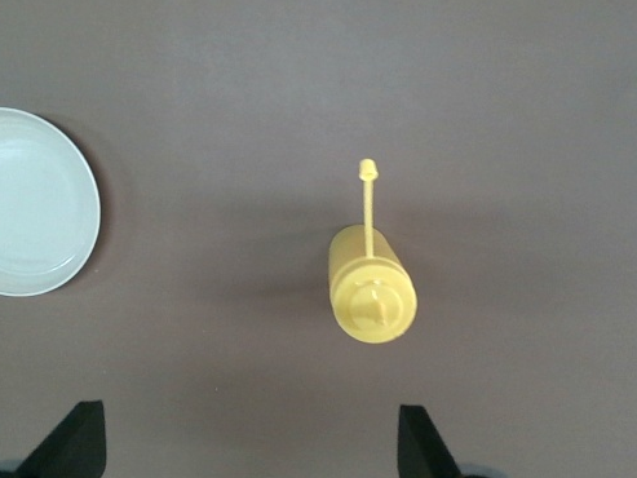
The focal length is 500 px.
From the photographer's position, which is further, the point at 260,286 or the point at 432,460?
the point at 260,286

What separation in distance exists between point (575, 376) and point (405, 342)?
19.1 cm

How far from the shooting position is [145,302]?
0.55 meters

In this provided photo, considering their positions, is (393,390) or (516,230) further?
(393,390)

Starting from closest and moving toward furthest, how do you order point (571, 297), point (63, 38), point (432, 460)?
point (432, 460)
point (63, 38)
point (571, 297)

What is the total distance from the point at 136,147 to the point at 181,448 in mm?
354

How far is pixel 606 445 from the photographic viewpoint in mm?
581

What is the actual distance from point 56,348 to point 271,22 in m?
0.43

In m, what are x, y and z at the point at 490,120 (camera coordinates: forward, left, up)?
(0.507, -0.171, 0.118)

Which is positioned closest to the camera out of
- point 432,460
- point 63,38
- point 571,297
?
point 432,460

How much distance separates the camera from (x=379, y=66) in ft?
1.63

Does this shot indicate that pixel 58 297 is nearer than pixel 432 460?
No

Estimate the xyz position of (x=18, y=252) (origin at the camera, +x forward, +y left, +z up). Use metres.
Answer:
(0.529, 0.330, -0.015)

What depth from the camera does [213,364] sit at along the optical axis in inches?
22.13

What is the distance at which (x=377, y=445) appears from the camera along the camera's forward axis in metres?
0.58

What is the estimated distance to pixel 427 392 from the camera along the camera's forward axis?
568 millimetres

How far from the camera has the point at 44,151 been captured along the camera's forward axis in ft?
1.65

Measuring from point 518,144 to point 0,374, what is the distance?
0.63m

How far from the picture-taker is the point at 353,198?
1.715 feet

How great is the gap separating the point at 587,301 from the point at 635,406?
0.449ft

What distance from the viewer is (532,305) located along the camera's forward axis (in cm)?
54.7

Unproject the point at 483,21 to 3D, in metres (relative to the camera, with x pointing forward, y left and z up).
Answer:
(0.488, -0.159, 0.210)

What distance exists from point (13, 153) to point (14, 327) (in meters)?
0.20
